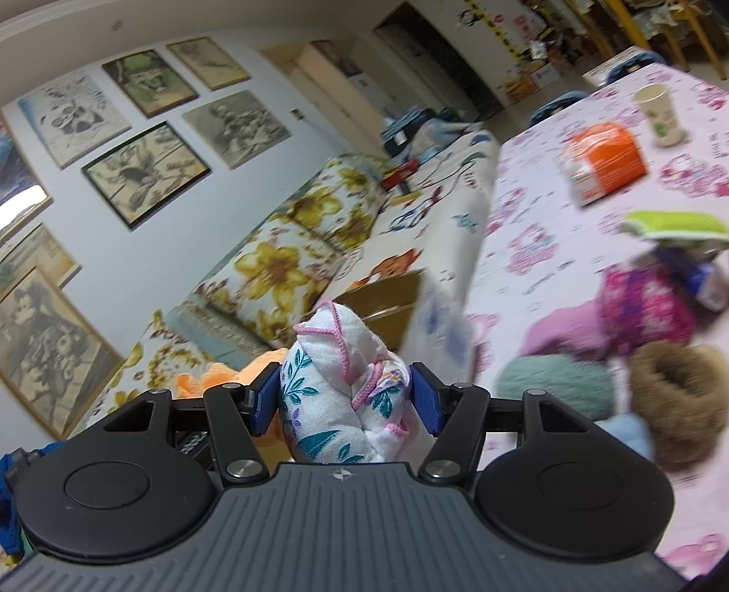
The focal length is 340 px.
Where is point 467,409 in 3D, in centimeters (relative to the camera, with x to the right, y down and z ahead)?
(3.2, 3.1, 7.9)

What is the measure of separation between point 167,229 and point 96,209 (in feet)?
1.085

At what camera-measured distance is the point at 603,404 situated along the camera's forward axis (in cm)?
15.6

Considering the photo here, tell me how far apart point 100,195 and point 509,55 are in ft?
12.798

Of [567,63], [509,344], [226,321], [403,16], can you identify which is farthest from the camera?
[403,16]

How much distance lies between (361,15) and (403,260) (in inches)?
147.79

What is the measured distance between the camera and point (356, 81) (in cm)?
263.2

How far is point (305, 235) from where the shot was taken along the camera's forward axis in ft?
4.268

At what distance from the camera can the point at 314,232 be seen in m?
1.375

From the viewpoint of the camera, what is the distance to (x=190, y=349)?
0.935 metres

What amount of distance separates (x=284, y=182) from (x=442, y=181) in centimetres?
85.1

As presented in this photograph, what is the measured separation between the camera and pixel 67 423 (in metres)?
0.775

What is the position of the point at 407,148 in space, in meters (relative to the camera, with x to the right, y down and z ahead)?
(0.353, -0.796, 1.785)

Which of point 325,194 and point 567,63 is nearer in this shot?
point 325,194

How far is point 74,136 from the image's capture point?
1036mm

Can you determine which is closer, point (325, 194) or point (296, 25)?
point (325, 194)

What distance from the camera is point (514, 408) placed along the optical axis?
0.080 metres
